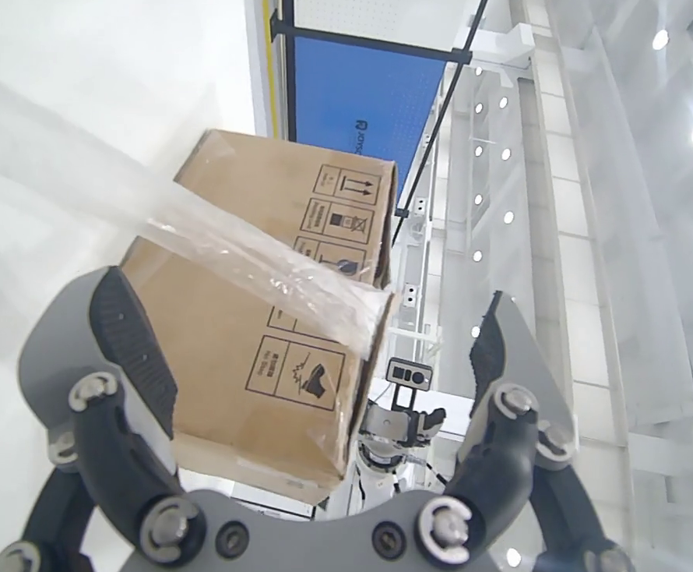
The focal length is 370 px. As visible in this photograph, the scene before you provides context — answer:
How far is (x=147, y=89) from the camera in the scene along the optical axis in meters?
0.216

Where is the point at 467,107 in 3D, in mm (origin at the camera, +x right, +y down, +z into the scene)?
(2564, -3800, 8025)

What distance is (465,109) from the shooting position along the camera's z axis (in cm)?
800.6

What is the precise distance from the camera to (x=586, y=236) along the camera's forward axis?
5838mm

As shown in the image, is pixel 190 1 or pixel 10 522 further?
pixel 190 1

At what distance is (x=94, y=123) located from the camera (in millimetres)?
178

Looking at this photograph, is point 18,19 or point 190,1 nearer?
point 18,19

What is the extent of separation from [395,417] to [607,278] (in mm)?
6349

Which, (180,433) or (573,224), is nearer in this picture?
(180,433)

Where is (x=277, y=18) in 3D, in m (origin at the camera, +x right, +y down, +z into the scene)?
(-0.386, -1.518, 2.009)

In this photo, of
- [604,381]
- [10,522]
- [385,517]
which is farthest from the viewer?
[604,381]

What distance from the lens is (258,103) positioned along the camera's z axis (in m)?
2.116

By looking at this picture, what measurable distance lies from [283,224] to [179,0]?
0.163 metres

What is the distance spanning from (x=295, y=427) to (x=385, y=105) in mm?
2533

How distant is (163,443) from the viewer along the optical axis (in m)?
0.084

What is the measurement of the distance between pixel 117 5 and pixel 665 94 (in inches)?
259.76

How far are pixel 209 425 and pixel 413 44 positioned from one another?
237.3 cm

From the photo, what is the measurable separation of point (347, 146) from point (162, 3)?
2645mm

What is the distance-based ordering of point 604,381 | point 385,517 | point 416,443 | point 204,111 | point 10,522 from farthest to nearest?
1. point 604,381
2. point 416,443
3. point 204,111
4. point 10,522
5. point 385,517

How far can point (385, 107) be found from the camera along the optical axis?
2.395 m

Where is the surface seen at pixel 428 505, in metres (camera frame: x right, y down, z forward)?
(0.014, 0.037, 0.064)

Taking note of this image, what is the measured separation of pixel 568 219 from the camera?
19.284 ft

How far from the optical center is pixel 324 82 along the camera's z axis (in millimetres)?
2300
